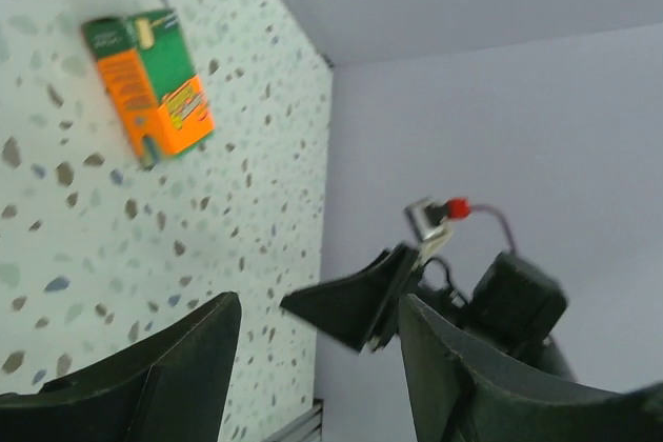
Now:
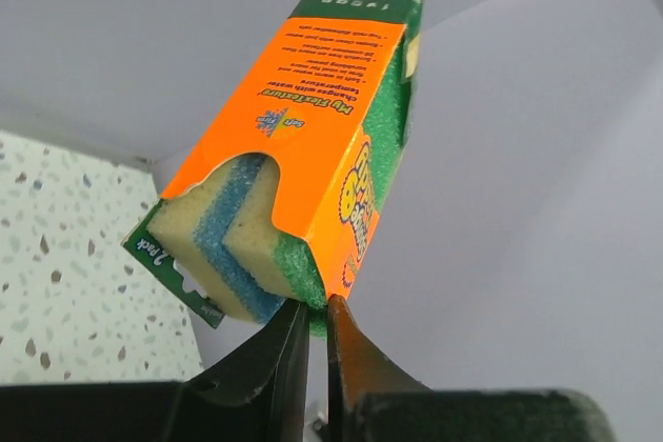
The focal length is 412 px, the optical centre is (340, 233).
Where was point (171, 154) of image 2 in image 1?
[354, 63]
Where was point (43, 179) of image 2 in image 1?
[279, 37]
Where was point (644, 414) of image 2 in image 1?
out of view
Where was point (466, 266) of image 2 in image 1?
[599, 251]
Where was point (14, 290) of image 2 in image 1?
[246, 115]
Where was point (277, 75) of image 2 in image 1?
out of view
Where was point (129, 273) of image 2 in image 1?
[303, 146]
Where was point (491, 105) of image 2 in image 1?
out of view
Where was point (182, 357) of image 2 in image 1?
[313, 236]
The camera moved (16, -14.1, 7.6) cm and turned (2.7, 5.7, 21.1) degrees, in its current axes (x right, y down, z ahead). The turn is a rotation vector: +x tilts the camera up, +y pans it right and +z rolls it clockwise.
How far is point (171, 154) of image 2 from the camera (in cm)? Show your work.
In image 1: (354, 63)
Lens distortion: small
Corrected for the turn = (354, 63) rotated by (-2.7, -5.7, -21.1) degrees = (256, 97)
Shift in x = 256 − 171 = 85 px
Pixels from centre = 256 − 340 = -84 px
Depth = (focal length × move right − pixels from centre × move ahead) / shift = (412 × 16 − (-84) × 7.6) / 85 = (6592 − (-638.4)) / 85 = 7230.4 / 85 = 85.1 cm
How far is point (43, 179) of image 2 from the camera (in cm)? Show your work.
In image 1: (279, 37)
Lens distortion: small
Corrected for the turn = (279, 37) rotated by (-2.7, -5.7, -21.1) degrees = (175, 97)
Shift in x = 175 − 43 = 132 px
Pixels from centre = 175 − 340 = -165 px
Depth = (focal length × move right − pixels from centre × move ahead) / shift = (412 × 16 − (-165) × 7.6) / 132 = (6592 − (-1254)) / 132 = 7846 / 132 = 59.4 cm
